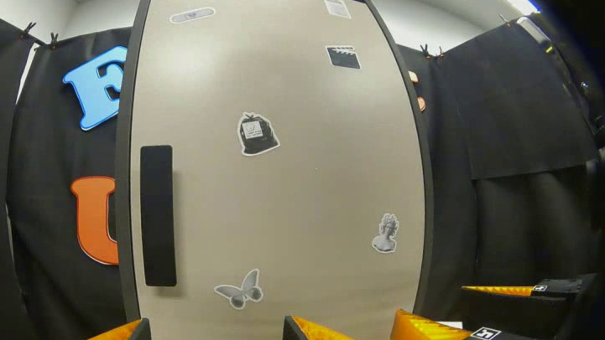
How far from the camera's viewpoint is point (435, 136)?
906 millimetres

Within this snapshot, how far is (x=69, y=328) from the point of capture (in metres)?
0.45

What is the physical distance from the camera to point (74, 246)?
51.8 cm

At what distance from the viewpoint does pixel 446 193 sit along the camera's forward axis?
2.843ft

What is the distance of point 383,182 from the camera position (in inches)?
11.60

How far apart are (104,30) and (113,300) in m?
1.06

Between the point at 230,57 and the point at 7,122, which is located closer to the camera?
the point at 230,57

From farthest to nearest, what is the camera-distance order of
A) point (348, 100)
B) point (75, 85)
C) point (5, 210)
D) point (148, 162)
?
point (75, 85), point (5, 210), point (348, 100), point (148, 162)

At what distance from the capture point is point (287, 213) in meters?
0.26

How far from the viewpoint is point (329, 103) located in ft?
0.96

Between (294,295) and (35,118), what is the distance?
95.4cm

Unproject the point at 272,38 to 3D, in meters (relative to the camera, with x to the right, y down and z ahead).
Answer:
(-0.024, -0.183, 0.293)

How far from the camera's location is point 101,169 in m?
0.59

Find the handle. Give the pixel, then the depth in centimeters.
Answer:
(158, 215), 21.0 centimeters

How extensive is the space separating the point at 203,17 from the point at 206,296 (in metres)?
0.38

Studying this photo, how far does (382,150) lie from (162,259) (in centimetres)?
26.5

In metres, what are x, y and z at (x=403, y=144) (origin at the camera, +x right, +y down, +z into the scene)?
(0.124, -0.038, 0.312)

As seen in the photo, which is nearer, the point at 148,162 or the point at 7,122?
the point at 148,162
